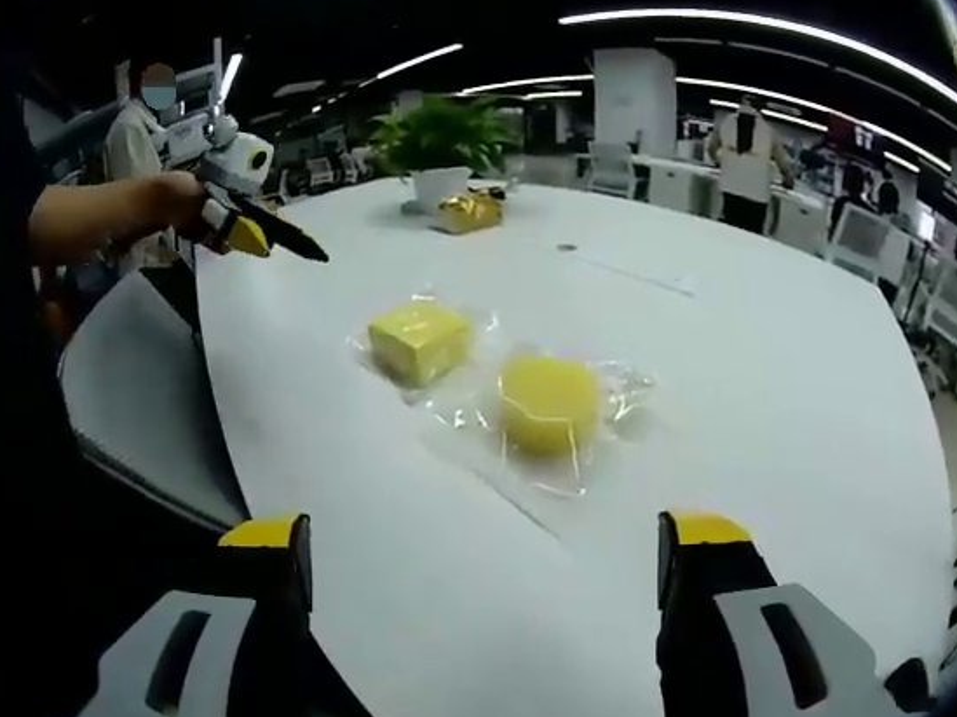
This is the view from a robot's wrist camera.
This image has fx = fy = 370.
- camera range to the round yellow block near 546,396: 0.259 m
- the round yellow block near 546,396 width, estimated: 0.069 m
